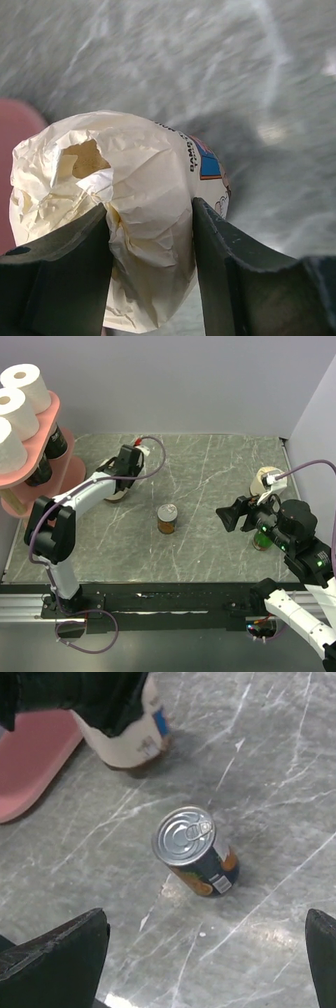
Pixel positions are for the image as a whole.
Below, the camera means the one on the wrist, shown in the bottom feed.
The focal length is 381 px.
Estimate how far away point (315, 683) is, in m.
0.581
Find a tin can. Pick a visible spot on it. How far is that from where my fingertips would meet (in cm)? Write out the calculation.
Where the fingertips would meet: at (204, 918), depth ≈ 14.9 cm
Tin can: at (192, 850), depth ≈ 40.5 cm
Ahead = object depth - fingertip depth = 40.5 - 14.9 = 25.6 cm
Right of the fingertips ≈ -2.2 cm
Down from the fingertips ≈ -4.1 cm
Straight-line distance = √(ahead² + right² + down²) = √(25.6² + (-2.2)² + (-4.1)²) = 26.0 cm
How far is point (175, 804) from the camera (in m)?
0.573
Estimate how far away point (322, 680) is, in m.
0.578
